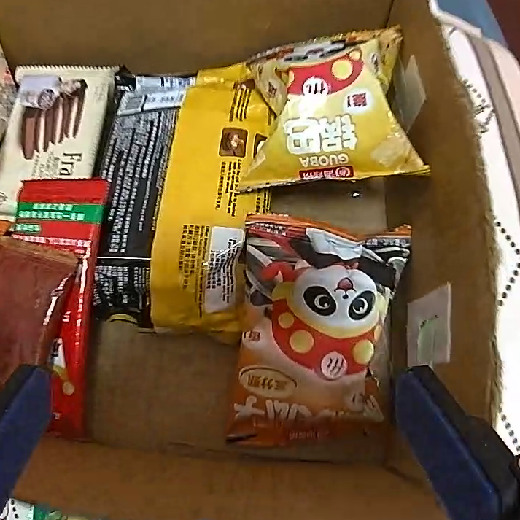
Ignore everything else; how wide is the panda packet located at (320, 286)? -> 69mm.
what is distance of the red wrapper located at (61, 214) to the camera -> 248mm.
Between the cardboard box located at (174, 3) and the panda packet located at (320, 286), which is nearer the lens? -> The panda packet.
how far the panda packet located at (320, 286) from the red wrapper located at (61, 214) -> 149mm.
